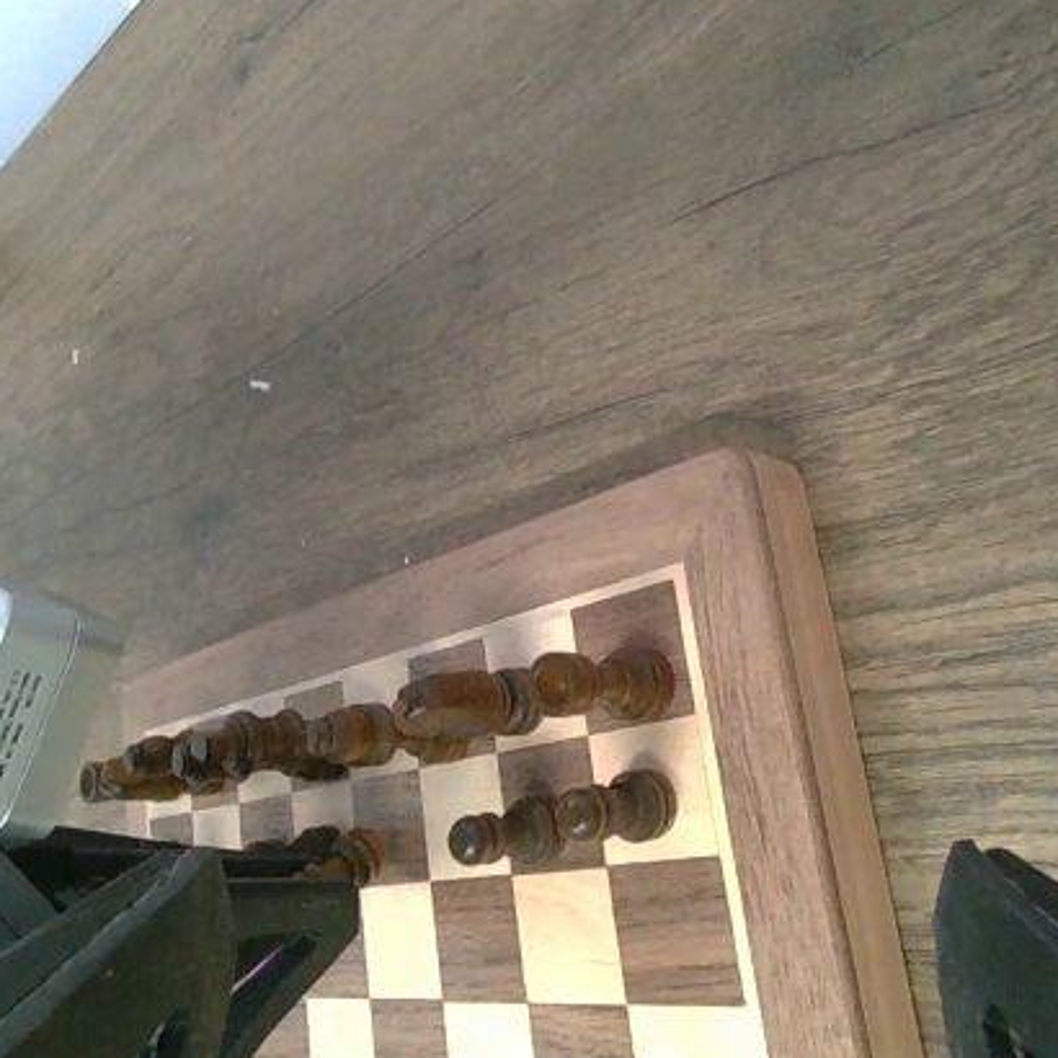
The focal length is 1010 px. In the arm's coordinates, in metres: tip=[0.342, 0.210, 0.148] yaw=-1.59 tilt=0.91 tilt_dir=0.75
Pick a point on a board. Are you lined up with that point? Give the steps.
Board: pixel (682, 994)
Going straight down, the gripper lands at: (1042, 815)
Offset right in the picture ~ -0.067 m
Offset up in the picture ~ -0.039 m
Picture right, in the arm's axes = (cos(yaw), sin(yaw)) = (cos(-1.59), sin(-1.59)) = (-0.019, -1.000)
Picture up, in the arm's axes = (-sin(yaw), cos(yaw)) = (1.000, -0.019)
Move = offset right * picture right + offset up * picture up = -0.067 * (-0.019, -1.000) + (-0.039) * (1.000, -0.019) = (-0.038, 0.068) m
Target = tip + move = (0.342, 0.210) + (-0.038, 0.068) = (0.304, 0.278) m
Length of the move = sqrt((-0.038)**2 + 0.068**2) = 0.078 m
Lined up (within 0.02 m)? 0.078 >= 0.02, so no
